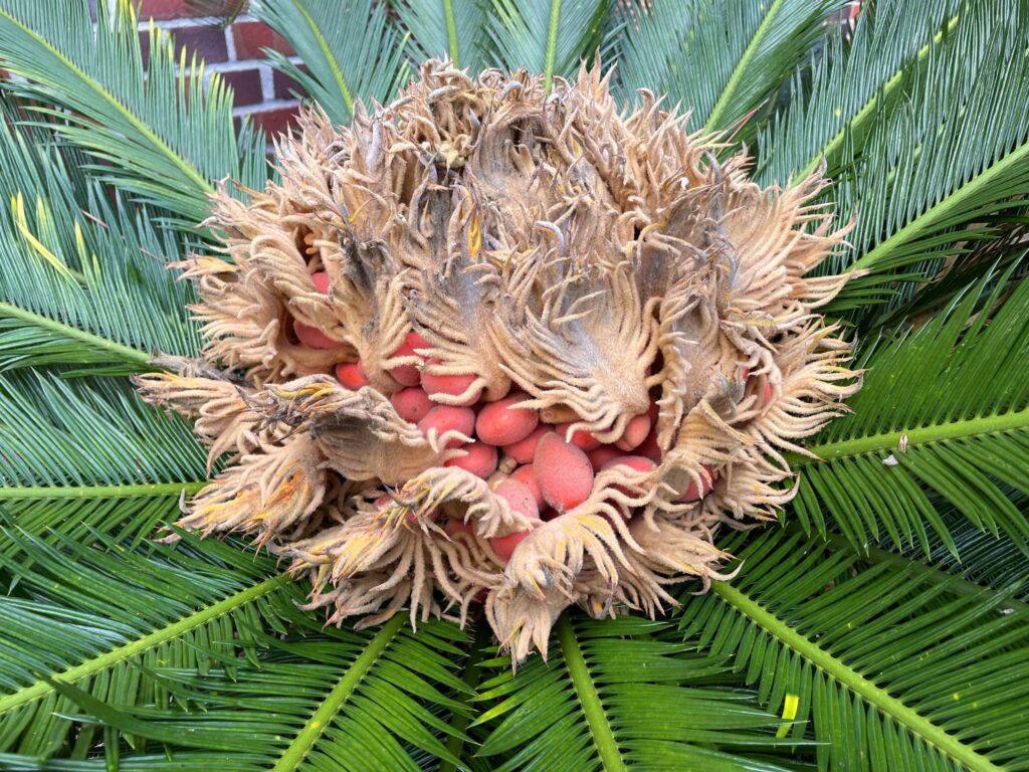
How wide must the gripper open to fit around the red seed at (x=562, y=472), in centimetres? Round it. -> 3 centimetres
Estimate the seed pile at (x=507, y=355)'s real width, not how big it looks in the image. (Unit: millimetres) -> 346 millimetres
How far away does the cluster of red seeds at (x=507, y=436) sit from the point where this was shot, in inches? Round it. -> 19 inches
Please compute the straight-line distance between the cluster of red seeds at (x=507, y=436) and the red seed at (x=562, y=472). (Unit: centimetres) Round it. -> 3 centimetres
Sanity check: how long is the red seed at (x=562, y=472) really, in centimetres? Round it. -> 4 centimetres
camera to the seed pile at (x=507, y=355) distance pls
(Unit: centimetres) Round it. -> 48 centimetres
